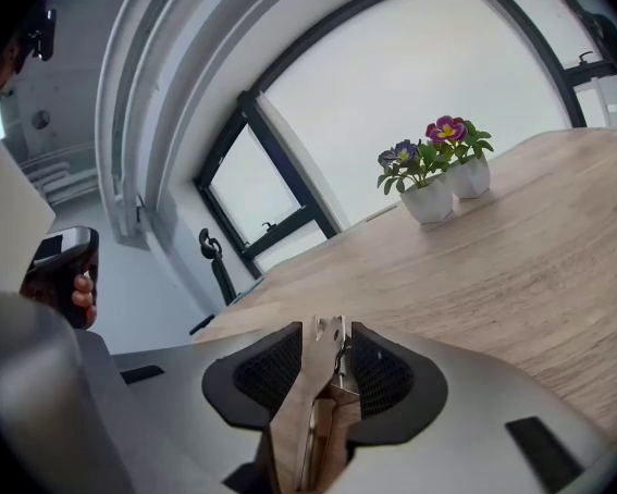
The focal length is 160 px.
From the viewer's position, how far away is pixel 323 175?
932mm

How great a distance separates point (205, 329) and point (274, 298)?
1.315 feet

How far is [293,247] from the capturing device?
1244 millimetres

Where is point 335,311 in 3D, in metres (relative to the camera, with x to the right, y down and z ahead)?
(0.035, 0.086, 0.207)

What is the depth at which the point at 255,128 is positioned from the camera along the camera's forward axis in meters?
0.859

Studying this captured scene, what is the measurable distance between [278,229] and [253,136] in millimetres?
673

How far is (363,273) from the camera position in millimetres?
250

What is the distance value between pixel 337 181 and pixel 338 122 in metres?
0.331

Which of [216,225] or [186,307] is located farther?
[186,307]

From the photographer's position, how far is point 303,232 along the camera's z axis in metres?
1.138

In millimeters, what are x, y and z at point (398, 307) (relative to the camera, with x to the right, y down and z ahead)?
(90, 61, 146)

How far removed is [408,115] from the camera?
58.3 centimetres

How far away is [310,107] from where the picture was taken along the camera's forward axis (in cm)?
76.5

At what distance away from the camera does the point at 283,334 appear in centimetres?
9.1

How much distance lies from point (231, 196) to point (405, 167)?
4.520 ft

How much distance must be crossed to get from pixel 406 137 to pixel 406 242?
732 mm

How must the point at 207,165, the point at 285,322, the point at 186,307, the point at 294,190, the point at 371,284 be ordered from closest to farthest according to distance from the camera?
1. the point at 371,284
2. the point at 285,322
3. the point at 294,190
4. the point at 207,165
5. the point at 186,307

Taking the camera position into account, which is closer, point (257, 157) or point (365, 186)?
point (365, 186)

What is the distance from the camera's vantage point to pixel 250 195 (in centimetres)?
120.0

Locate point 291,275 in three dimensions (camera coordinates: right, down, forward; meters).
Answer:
(-0.055, 0.091, 0.514)

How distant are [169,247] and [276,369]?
83.44 inches

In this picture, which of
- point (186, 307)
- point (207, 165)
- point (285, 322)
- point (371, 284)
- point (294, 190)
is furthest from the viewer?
point (186, 307)

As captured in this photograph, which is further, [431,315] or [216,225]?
[216,225]
